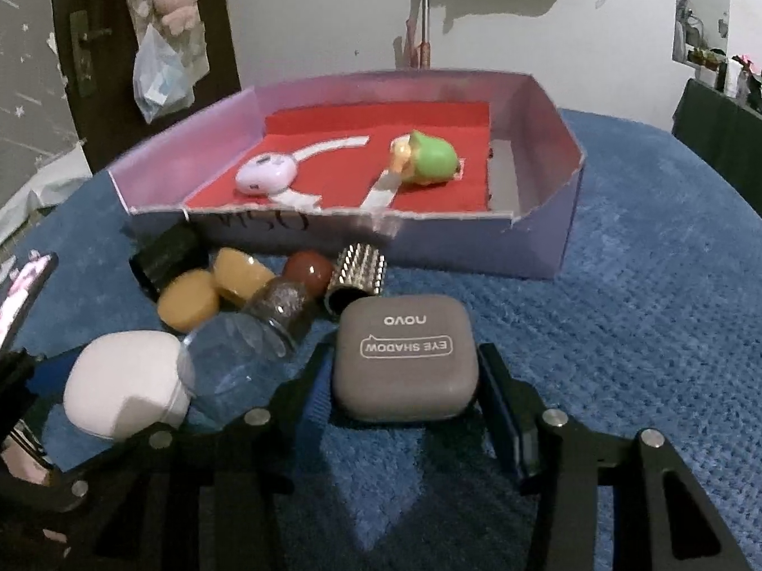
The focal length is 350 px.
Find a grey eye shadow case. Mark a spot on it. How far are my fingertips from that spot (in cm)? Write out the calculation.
Where the fingertips would meet: pixel (408, 360), depth ≈ 12.9 cm
Grey eye shadow case: pixel (404, 358), depth ≈ 9.2 cm
Ahead = object depth − fingertip depth = 9.2 − 12.9 = -3.7 cm
Right of the fingertips ≈ -0.1 cm
Down from the fingertips ≈ -1.1 cm
Total distance = √(ahead² + right² + down²) = √((-3.7)² + (-0.1)² + (-1.1)²) = 3.9 cm
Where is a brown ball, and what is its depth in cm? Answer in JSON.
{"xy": [308, 268], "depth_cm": 15.7}
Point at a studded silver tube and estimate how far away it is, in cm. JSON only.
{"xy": [359, 270], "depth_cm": 15.2}
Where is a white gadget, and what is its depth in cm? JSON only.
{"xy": [266, 172], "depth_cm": 24.6}
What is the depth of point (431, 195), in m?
0.233
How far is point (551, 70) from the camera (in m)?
1.020
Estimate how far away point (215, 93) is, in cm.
107.9
